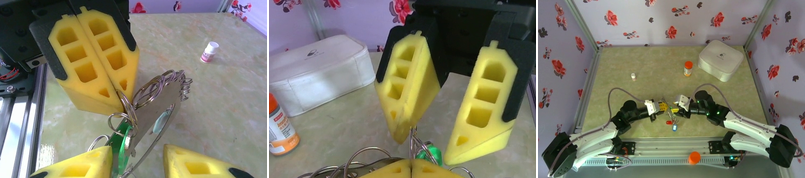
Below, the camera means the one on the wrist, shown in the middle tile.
* **the orange-capped bottle at pixel (x=270, y=124) left or right of hand:** Left.
* **depth of the orange-capped bottle at pixel (x=270, y=124):** 0.349 meters.
